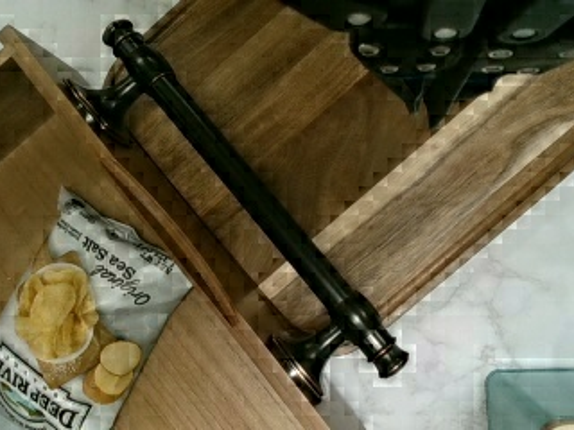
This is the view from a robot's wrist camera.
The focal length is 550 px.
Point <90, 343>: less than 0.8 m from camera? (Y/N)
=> Y.
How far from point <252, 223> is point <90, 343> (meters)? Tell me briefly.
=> roughly 0.145 m
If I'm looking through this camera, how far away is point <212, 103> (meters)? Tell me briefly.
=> 0.461 m from the camera.
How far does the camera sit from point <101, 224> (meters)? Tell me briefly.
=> Close to 0.408 m.
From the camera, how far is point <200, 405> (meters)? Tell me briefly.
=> 0.421 m or so.
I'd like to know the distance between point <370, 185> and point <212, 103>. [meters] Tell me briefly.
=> Around 0.147 m.
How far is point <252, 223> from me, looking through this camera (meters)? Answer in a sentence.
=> It's 0.446 m away.
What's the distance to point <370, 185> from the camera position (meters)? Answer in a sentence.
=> It's about 0.436 m away.
